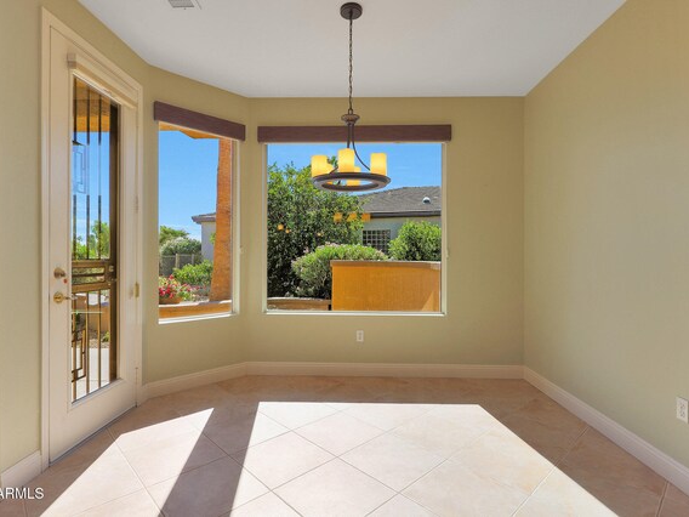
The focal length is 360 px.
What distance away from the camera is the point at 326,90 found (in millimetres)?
3404

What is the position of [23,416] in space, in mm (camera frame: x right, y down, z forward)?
(-1666, 822, 1894)

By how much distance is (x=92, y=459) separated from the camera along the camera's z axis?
82.7 inches

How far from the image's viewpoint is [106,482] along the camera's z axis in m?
1.89

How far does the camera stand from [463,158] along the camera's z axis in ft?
11.6

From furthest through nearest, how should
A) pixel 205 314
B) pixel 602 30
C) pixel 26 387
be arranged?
pixel 205 314, pixel 602 30, pixel 26 387

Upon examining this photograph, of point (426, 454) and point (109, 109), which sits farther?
point (109, 109)

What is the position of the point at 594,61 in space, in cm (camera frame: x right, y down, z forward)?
(175, -138, 255)

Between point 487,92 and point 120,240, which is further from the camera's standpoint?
point 487,92

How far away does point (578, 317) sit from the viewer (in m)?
2.74

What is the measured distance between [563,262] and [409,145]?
69.5 inches

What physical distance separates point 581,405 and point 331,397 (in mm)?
1881

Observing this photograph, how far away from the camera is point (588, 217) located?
2.61 m

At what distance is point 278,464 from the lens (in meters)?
2.05

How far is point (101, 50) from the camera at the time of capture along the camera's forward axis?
2.45 metres

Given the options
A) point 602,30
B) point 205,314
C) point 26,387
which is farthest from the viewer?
point 205,314

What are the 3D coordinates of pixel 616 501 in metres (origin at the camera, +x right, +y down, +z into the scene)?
(1.32, 1.18, 1.77)

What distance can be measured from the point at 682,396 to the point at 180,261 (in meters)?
3.59

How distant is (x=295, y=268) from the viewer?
382cm

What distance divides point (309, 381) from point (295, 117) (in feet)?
8.31

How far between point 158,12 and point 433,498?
128 inches

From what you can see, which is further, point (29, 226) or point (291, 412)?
point (291, 412)

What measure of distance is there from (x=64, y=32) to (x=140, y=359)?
225 cm
